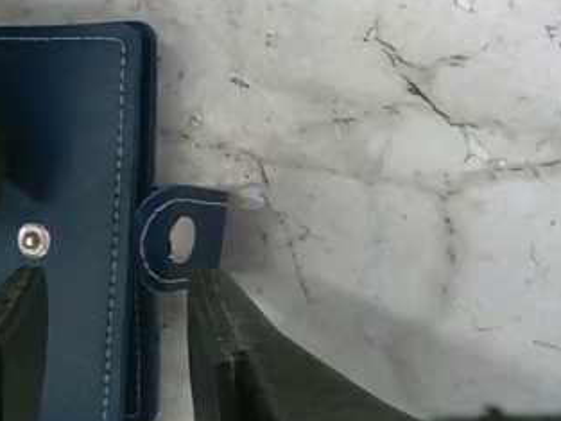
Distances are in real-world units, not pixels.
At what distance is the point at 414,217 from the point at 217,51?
58 mm

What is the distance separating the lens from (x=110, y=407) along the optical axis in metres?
0.178

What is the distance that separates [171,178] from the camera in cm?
18.9

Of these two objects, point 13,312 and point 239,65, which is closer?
point 13,312

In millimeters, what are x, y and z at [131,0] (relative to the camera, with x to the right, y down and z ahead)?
(-37, -51, 185)

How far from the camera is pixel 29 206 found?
0.181 meters

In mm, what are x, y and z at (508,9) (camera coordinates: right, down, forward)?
(44, -40, 162)

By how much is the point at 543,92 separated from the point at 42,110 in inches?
4.27

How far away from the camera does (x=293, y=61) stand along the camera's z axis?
17.6cm

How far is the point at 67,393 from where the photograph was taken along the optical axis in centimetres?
17.9

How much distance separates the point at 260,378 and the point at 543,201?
95 mm

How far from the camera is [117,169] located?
17.3 cm

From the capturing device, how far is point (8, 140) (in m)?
0.181

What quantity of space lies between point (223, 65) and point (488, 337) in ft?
0.273

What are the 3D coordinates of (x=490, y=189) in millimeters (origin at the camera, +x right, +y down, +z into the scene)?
(42, -5, 169)

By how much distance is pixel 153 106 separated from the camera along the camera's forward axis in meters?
0.183

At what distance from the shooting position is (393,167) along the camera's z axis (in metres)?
0.173

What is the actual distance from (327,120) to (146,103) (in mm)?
41

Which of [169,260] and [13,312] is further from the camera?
[169,260]

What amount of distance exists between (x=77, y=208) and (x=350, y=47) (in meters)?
0.071
